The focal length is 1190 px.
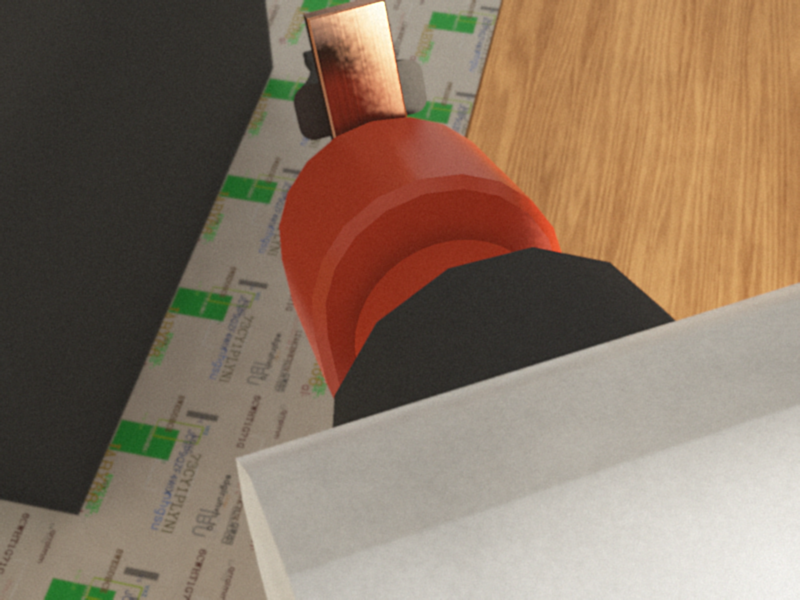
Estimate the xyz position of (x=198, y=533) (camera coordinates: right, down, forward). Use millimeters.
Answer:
(-204, 237, 1207)

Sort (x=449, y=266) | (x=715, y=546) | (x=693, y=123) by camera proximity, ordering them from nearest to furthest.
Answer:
(x=715, y=546), (x=449, y=266), (x=693, y=123)

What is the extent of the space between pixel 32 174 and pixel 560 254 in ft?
2.78

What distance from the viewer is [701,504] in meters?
0.14

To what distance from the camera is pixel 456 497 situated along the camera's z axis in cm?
13.8

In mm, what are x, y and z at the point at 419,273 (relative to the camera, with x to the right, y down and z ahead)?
(4, -5, 246)

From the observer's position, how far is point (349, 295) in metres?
0.26

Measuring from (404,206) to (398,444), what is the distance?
0.360 feet

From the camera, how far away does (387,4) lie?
5.708 feet

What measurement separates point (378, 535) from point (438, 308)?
7.7 centimetres

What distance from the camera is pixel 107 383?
123.3 cm

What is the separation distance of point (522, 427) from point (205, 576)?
1081mm

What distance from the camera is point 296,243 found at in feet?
0.91

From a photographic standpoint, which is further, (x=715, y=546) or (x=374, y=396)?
(x=374, y=396)

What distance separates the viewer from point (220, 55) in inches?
55.71

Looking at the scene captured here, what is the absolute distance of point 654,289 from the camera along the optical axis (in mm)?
546

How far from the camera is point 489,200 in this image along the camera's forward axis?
257 mm

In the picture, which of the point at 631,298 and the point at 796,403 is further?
the point at 631,298

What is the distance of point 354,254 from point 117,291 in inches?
39.52

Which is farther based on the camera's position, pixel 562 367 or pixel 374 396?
pixel 374 396

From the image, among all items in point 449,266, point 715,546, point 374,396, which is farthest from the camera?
point 449,266

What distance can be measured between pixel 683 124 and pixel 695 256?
9.0 centimetres

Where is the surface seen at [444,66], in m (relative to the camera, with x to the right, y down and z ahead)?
(0.062, -0.324, 1.653)
